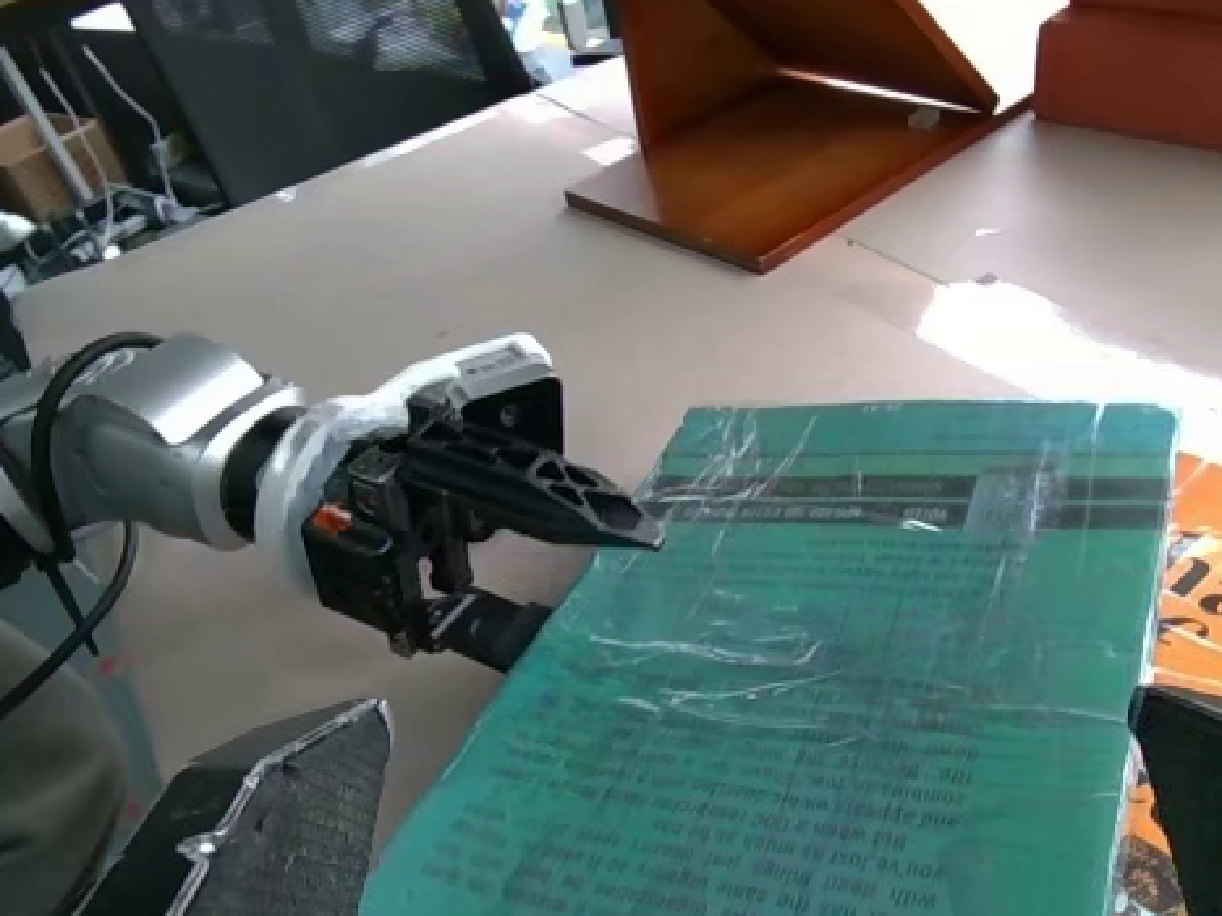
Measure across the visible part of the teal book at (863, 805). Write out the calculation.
Physical span ≈ 16.1 cm
Edge pixels: (464, 751), (1115, 840)
Span in pixels = √((1115 - 464)² + (840 - 751)²) = 657 px
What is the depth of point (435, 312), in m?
0.540
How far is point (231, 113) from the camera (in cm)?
99.1
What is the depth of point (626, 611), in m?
0.303
